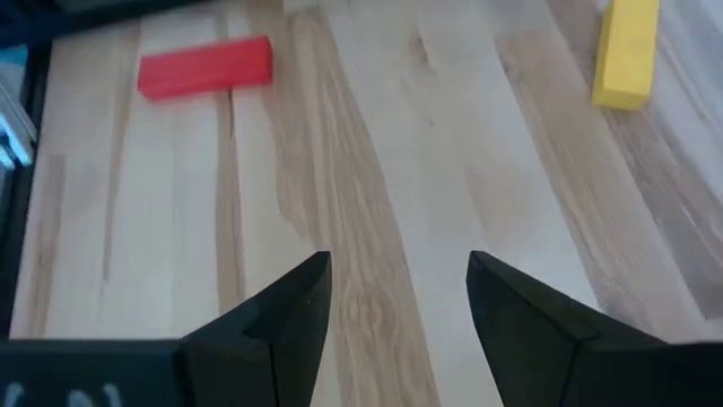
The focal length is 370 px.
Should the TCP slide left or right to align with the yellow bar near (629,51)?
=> right
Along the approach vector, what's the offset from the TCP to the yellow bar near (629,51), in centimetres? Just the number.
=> 13
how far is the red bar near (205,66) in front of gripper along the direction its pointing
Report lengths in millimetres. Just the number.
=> 169
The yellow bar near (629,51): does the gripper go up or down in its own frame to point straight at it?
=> up
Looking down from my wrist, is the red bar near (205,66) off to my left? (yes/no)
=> yes
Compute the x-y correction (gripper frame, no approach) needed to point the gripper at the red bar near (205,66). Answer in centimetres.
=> 12 left / 6 up
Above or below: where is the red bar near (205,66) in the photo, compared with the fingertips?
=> above
